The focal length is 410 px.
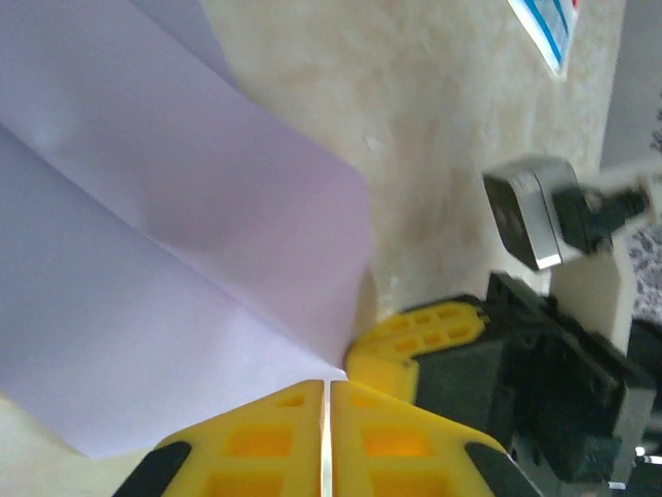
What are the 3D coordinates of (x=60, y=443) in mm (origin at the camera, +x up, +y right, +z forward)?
(-52, -71, 108)

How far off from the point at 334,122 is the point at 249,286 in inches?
2.79

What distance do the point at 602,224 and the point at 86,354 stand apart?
0.168m

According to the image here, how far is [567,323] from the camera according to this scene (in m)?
0.169

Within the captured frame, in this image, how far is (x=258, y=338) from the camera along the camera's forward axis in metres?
0.152

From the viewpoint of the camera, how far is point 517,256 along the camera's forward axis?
0.177m

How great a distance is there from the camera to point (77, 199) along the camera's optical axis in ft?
0.330

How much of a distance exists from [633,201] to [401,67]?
106 mm

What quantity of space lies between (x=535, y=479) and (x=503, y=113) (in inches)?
8.38

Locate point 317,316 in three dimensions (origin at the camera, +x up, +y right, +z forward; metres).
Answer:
(-0.027, -0.003, 0.173)

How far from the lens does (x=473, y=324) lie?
174 millimetres

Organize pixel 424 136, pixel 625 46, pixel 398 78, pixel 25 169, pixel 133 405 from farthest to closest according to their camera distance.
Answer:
pixel 625 46 > pixel 424 136 > pixel 398 78 > pixel 133 405 > pixel 25 169

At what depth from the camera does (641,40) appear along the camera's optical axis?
48.2cm

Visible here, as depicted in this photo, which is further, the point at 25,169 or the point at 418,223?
the point at 418,223

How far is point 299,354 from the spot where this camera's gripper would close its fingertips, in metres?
0.077

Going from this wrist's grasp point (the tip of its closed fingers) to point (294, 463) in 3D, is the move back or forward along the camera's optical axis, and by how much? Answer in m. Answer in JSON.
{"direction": "back", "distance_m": 0.035}

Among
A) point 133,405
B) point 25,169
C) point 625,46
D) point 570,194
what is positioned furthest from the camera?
point 625,46

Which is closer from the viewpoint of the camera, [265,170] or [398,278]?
[265,170]

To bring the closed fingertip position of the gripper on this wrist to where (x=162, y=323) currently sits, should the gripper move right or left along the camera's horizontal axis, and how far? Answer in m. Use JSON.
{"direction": "left", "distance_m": 0.050}

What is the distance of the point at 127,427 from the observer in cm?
12.1

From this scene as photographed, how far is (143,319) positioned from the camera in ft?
0.389

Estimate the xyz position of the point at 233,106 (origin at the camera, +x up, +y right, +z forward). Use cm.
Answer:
(4.5, -2.8, 12.6)

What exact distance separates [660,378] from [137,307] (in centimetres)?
19.4

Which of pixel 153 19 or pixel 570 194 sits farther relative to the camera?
pixel 570 194

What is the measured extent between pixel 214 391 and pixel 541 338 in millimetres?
127

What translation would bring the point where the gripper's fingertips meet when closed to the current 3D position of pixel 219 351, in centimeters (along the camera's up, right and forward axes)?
(0.0, -3.7, 4.7)

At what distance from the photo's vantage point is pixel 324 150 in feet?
0.518
